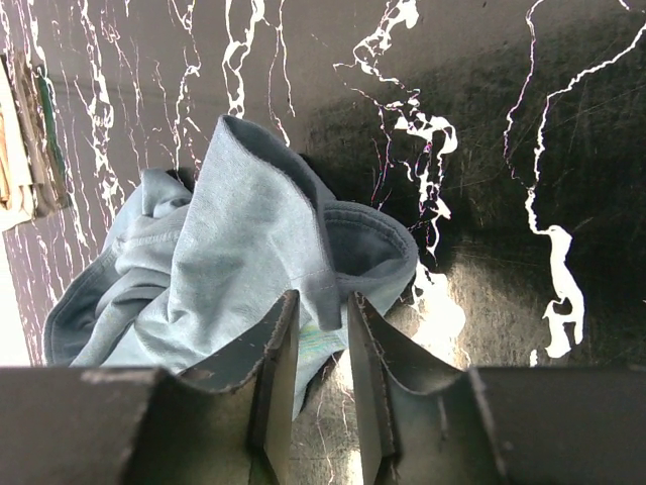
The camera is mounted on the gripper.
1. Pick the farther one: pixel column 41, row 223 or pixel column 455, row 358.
Pixel column 41, row 223
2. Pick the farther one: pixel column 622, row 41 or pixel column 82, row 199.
Pixel column 82, row 199
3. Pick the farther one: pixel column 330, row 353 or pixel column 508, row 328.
Pixel column 330, row 353
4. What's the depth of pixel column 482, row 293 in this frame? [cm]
16.9 centimetres
